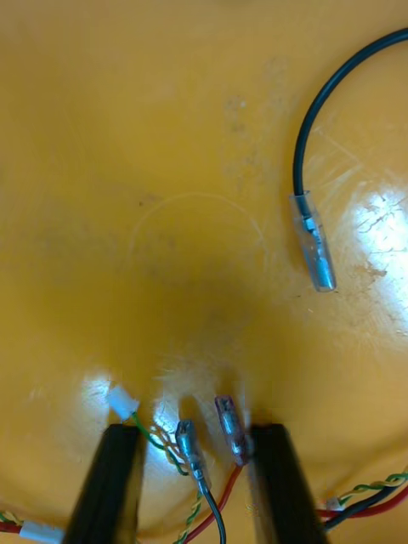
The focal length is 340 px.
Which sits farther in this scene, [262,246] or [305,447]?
[305,447]

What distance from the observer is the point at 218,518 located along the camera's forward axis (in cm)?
10.6

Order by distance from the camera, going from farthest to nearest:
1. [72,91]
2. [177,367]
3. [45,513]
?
[45,513], [177,367], [72,91]

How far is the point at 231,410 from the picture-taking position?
0.093 metres

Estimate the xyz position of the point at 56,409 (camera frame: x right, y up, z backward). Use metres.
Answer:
(-0.041, -0.040, -0.097)

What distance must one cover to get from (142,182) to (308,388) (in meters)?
0.070

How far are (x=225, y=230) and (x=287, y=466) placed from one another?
6.0 cm

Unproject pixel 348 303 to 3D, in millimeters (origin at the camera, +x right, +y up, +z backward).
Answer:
(37, -8, -81)

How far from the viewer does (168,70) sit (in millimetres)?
63

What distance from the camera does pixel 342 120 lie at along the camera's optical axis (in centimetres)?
6.5

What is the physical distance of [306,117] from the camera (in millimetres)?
63

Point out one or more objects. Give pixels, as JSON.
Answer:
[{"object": "black cable", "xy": [300, 154]}]

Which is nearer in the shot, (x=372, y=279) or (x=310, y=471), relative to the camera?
(x=372, y=279)

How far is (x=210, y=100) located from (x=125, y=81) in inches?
0.65

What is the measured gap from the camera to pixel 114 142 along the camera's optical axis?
6.8cm

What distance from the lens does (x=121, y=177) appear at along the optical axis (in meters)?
0.071

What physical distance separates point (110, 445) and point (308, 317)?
0.063 meters

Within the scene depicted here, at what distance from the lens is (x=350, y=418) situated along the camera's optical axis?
0.096 metres
